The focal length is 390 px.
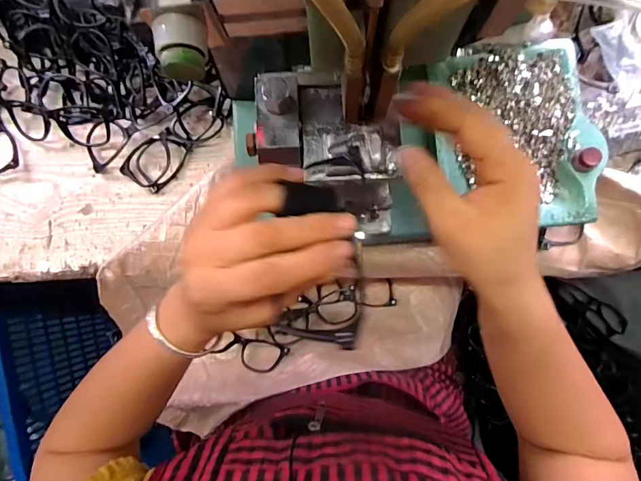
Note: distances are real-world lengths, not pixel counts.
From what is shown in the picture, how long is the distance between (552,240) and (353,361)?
279 mm

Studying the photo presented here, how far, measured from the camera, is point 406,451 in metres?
0.296

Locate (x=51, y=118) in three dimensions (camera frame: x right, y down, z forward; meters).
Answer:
(-0.312, -0.141, 0.453)

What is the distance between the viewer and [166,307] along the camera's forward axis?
0.982 feet

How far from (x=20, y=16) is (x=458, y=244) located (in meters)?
0.530

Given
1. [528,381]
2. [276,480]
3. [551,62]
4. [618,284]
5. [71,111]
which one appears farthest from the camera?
[618,284]

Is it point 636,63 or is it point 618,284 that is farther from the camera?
point 618,284

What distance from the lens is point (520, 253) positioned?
0.237m

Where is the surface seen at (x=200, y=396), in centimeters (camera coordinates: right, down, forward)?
(-14.7, 19.1, 48.1)

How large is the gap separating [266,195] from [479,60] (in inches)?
11.97

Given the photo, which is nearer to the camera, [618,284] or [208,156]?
[208,156]

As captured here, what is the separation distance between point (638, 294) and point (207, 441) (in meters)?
0.758

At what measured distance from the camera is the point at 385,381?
45.4 cm

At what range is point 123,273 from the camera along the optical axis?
0.456m

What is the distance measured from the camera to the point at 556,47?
397 millimetres

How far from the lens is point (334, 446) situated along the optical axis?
0.302 meters

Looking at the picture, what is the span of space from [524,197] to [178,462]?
1.027 feet

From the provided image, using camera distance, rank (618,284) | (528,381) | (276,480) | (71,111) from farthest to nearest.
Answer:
1. (618,284)
2. (71,111)
3. (528,381)
4. (276,480)

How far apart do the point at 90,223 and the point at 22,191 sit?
0.096m

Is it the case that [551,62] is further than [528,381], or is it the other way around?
[551,62]

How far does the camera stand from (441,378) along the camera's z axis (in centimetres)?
54.3

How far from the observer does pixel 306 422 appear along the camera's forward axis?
1.069ft

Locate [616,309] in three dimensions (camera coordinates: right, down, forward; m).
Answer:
(0.530, 0.124, 0.701)
